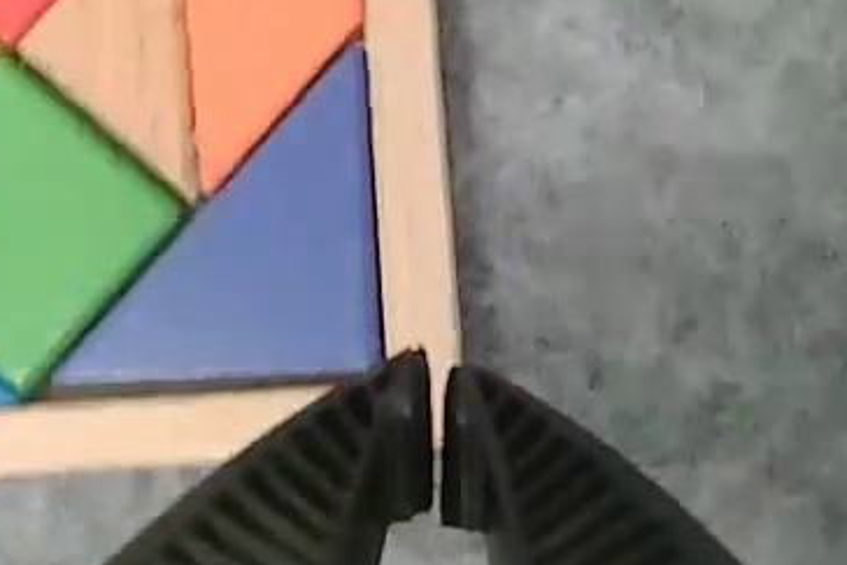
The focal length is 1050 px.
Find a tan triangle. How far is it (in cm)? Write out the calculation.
Pixel: (133, 36)
Edge pixels: (21, 47), (184, 35)
Span in pixels = sqrt((184 - 21)^2 + (47 - 35)^2) = 163 px
Actual span: about 2.6 cm
Distance from the camera = focal length * actual span / span in pixels = 1050 * 2.6 / 163 = 16.7 cm
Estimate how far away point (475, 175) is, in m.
0.16
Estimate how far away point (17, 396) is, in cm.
16.0
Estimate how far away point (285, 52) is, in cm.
15.4
